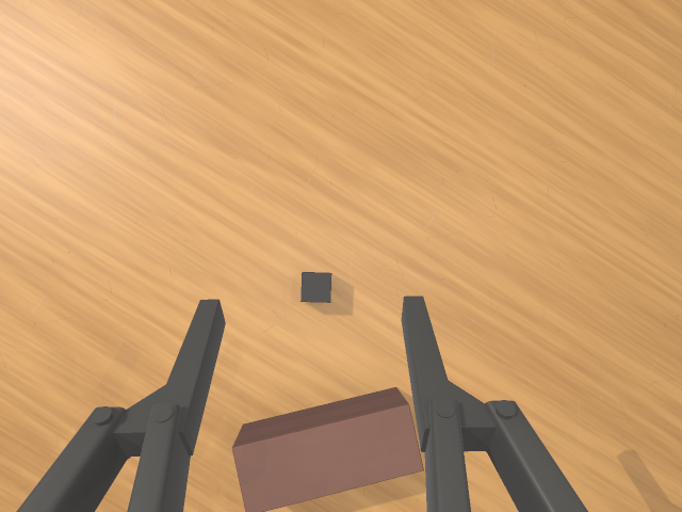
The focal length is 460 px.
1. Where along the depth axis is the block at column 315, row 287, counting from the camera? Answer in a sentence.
Its depth is about 35.6 cm.
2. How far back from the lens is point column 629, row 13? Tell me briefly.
Looks like 40.6 cm.
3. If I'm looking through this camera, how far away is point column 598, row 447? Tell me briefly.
Approximately 38.9 cm.
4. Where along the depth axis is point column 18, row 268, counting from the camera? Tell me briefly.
Maybe 36.5 cm.
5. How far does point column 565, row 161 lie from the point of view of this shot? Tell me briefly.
39.7 cm from the camera.
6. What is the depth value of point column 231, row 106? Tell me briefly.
38.1 cm.
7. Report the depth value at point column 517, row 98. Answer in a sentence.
It's 39.6 cm away.
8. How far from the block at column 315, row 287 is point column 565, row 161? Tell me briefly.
Just about 24.3 cm.
